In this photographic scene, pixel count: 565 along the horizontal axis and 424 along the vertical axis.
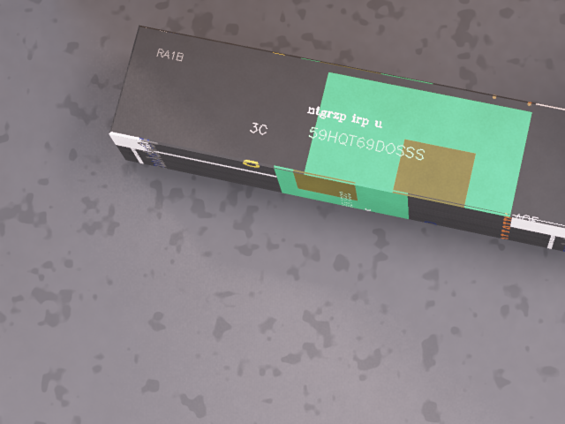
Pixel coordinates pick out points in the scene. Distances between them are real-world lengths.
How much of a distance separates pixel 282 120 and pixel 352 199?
4.1cm

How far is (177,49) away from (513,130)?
128mm

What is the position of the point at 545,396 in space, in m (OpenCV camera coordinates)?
(0.096, 0.068, 0.594)

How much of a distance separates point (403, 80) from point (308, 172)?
49 mm

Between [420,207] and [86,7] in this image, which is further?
[86,7]

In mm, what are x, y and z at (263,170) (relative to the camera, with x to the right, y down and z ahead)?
(-7, -15, 595)

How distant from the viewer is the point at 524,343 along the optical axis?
0.600 m

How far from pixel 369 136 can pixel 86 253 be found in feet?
0.396

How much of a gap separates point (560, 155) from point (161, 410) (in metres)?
0.175

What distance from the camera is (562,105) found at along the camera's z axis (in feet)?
2.038

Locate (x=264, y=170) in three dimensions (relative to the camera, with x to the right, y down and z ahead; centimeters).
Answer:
(-0.7, -1.5, 59.6)

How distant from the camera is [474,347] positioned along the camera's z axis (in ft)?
1.971

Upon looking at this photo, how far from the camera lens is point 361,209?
0.618 m

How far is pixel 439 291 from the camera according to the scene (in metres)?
0.607

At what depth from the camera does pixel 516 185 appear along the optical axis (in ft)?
1.898

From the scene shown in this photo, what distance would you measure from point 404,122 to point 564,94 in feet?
0.242

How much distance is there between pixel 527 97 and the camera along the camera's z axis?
0.623 m

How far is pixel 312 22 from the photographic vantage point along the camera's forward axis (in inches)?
25.15

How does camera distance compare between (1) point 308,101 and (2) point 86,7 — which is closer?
(1) point 308,101

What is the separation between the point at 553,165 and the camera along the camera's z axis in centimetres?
57.9
